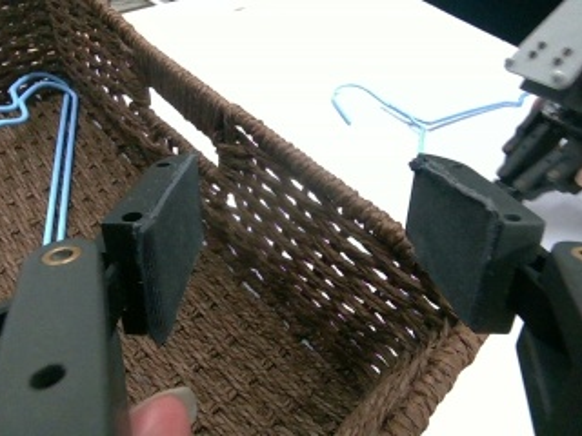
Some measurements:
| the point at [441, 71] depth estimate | 48.5 cm |
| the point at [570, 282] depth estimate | 6.8 cm |
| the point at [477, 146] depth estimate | 40.2 cm |
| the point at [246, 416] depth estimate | 20.7 cm |
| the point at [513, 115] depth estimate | 44.7 cm |
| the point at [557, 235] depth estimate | 33.9 cm |
